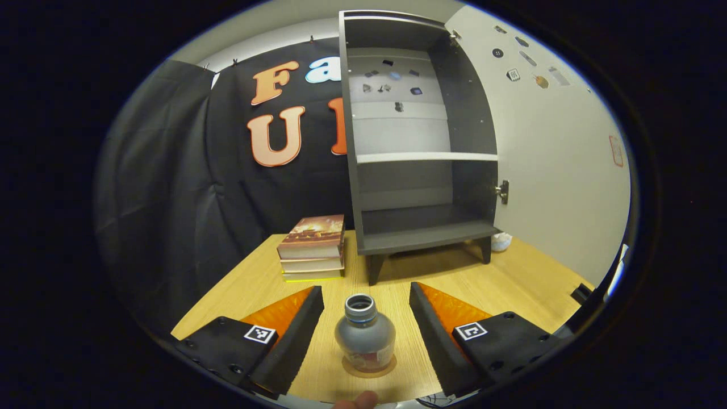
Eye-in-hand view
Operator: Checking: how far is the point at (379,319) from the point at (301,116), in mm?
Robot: 902 mm
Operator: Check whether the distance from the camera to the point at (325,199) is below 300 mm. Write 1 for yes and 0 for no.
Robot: 0
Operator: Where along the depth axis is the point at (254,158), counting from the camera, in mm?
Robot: 772 mm
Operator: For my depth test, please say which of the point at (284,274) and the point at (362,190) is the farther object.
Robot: the point at (362,190)
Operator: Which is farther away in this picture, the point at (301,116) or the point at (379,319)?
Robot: the point at (301,116)
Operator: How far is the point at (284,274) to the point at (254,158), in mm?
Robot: 672 mm
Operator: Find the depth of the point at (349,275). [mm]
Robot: 488 mm
